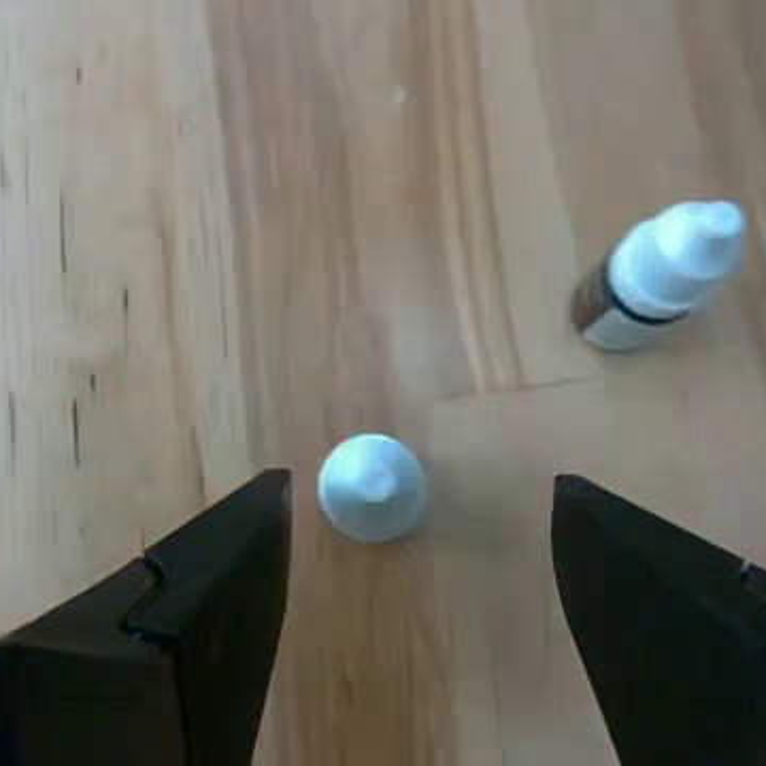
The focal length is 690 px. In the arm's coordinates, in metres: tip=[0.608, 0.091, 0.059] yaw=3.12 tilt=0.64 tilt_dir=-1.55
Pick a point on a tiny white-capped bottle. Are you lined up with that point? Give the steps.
Tiny white-capped bottle: pixel (371, 488)
Where the gripper would land if it went straight down: (426, 529)
Offset right in the image ~ -0.009 m
Offset up in the image ~ 0.002 m
Image right, in the arm's axes = (cos(yaw), sin(yaw)) = (cos(3.12), sin(3.12)) = (-1.000, 0.022)
Image up, in the arm's axes = (-sin(yaw), cos(yaw)) = (-0.022, -1.000)
Move = offset right * image right + offset up * image up = -0.009 * (-1.000, 0.022) + 0.002 * (-0.022, -1.000) = (0.009, -0.002) m
Target = tip + move = (0.608, 0.091) + (0.009, -0.002) = (0.617, 0.089) m
Distance to move = sqrt(0.009**2 + (-0.002)**2) = 0.009 m
Lined up (within 0.02 m)? 0.009 < 0.02, so yes
